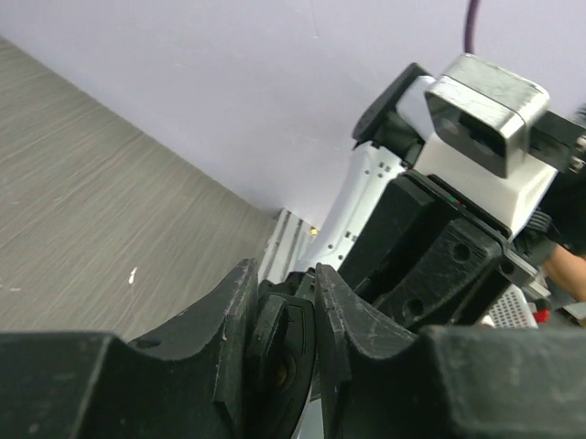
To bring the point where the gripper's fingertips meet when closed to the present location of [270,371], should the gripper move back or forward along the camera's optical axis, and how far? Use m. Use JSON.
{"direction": "back", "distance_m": 0.032}

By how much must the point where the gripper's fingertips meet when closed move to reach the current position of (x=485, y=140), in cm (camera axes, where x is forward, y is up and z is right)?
(0.8, 5.0, 8.1)

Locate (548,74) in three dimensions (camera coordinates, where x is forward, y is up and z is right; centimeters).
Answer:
(59.0, 21.8, 38.4)

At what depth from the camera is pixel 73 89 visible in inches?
27.11

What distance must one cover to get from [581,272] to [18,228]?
1375 mm

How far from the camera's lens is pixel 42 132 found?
1.912 feet

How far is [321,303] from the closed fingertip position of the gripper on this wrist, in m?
0.050

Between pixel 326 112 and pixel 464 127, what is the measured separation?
0.531 m

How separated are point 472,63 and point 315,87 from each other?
52.1 cm

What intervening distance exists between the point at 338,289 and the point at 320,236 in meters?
0.399

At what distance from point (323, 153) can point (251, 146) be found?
13.4 cm

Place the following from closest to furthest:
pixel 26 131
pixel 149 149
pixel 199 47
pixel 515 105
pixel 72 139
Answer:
pixel 515 105, pixel 26 131, pixel 72 139, pixel 199 47, pixel 149 149

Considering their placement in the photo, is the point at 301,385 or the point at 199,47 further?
the point at 199,47

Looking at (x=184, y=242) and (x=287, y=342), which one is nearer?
(x=287, y=342)

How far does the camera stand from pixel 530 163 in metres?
0.165

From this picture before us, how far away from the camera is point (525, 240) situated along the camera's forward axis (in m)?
0.228

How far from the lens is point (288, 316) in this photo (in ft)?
0.418

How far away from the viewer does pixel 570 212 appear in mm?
208

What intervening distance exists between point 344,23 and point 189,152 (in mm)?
353

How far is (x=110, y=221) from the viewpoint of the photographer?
1.795 feet

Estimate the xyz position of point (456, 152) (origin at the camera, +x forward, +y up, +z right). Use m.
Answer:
(0.188, 0.032, 0.078)

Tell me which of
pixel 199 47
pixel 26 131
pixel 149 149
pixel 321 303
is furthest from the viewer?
pixel 149 149

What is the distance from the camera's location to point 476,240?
163 millimetres

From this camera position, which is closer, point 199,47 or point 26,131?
point 26,131

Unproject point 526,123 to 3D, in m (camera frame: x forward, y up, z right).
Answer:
(0.144, 0.035, 0.085)

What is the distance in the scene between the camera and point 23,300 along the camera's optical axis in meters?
0.416

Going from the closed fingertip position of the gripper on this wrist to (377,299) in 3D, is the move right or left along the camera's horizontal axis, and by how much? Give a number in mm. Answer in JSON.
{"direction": "right", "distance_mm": 47}
